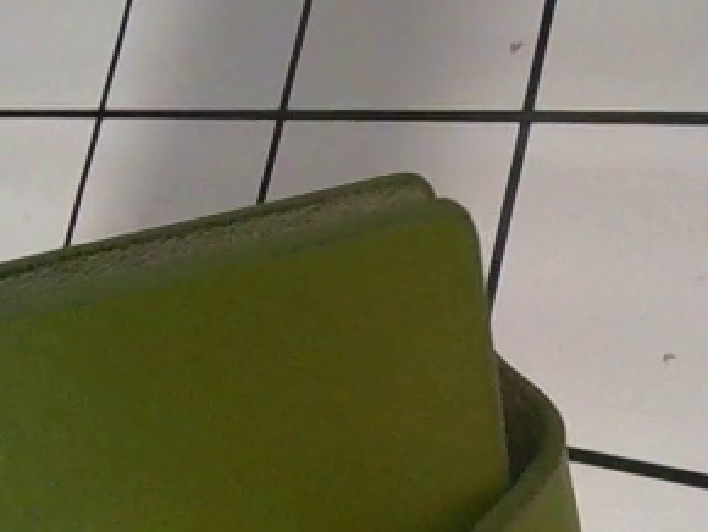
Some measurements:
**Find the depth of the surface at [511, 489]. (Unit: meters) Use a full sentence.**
From the lens, the surface at [511, 489] is about 0.103m away.

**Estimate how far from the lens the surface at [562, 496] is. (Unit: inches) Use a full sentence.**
Along the camera's viewing axis, the surface at [562, 496] is 4.2in out.

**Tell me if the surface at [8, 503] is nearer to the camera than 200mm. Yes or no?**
Yes.

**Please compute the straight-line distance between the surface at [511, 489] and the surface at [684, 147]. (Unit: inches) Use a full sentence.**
A straight line from the surface at [511, 489] to the surface at [684, 147] would be 7.6in long.

